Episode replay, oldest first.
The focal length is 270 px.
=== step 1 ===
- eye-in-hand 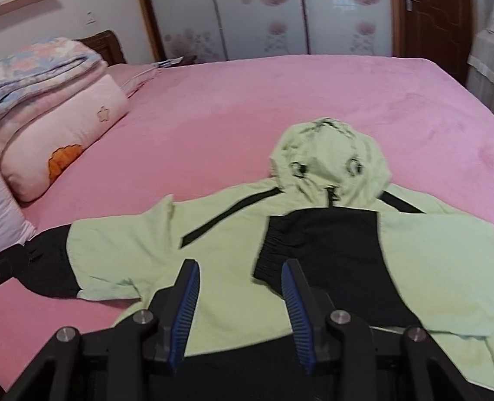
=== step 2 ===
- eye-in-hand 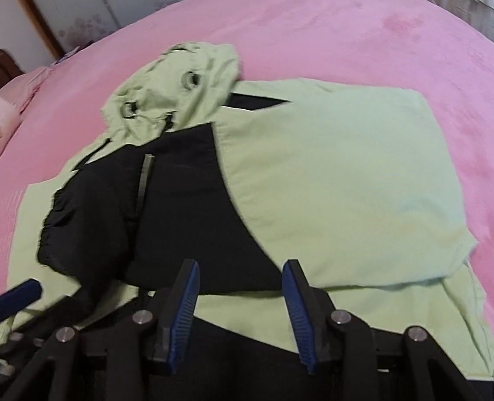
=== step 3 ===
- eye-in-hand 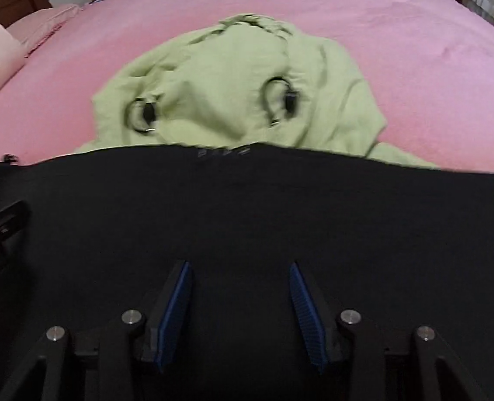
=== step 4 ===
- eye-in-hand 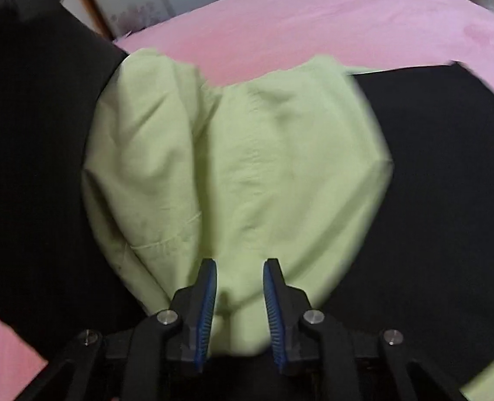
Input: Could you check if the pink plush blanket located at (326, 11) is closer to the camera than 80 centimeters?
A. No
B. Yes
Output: B.
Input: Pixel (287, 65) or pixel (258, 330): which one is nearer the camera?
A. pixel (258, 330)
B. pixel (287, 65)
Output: A.
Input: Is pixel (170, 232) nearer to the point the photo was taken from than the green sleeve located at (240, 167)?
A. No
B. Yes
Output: B.
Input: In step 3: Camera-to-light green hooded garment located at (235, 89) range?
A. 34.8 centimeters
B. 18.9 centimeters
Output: B.
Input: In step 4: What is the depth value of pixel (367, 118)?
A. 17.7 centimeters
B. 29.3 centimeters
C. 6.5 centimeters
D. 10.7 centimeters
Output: A.
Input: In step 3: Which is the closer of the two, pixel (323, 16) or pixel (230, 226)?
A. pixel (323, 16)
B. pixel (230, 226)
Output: B.
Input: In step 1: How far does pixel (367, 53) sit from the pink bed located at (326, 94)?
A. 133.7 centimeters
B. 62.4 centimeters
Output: A.
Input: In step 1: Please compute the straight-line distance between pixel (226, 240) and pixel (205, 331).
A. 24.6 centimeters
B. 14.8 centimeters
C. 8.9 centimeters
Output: B.
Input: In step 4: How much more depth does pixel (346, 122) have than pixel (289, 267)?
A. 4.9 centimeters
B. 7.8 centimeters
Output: A.
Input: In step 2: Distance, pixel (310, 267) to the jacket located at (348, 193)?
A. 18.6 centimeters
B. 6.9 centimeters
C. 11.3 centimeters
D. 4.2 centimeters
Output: B.
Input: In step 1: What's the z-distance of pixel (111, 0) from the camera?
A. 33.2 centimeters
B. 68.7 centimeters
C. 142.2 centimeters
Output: C.
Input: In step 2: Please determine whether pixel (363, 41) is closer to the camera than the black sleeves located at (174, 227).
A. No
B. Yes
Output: A.
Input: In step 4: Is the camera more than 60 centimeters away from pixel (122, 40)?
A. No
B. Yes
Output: B.
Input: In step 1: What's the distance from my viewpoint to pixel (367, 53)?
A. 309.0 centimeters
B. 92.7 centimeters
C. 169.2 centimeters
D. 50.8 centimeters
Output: C.
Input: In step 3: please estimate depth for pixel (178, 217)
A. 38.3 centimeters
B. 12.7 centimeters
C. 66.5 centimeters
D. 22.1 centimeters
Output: B.
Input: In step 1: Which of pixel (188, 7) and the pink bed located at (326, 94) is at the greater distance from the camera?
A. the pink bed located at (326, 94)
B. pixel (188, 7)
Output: B.
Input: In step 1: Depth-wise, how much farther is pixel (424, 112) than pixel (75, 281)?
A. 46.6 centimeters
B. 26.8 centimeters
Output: B.
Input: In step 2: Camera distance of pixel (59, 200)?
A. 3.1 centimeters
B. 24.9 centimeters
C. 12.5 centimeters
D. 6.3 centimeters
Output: B.
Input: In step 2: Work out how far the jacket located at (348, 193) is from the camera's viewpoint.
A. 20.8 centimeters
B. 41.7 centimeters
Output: A.
